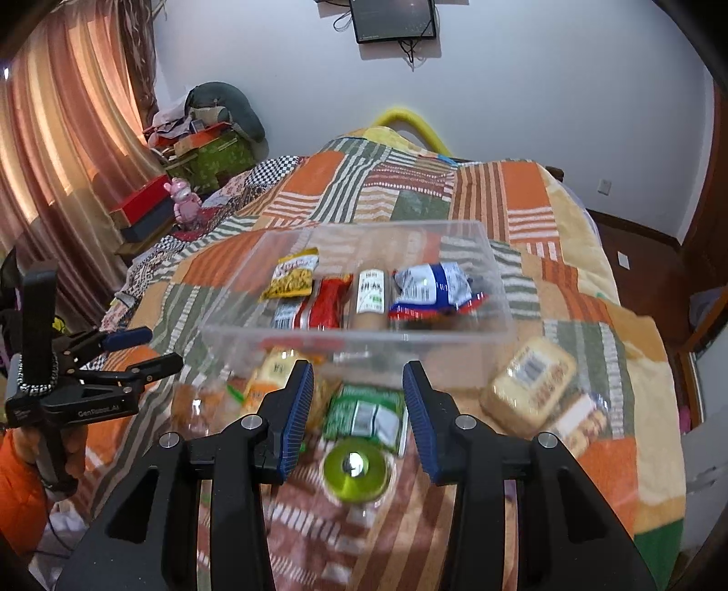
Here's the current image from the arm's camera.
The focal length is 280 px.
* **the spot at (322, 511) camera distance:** 15.9 cm.
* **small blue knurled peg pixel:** Not in frame.
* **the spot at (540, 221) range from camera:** 43.9 cm.
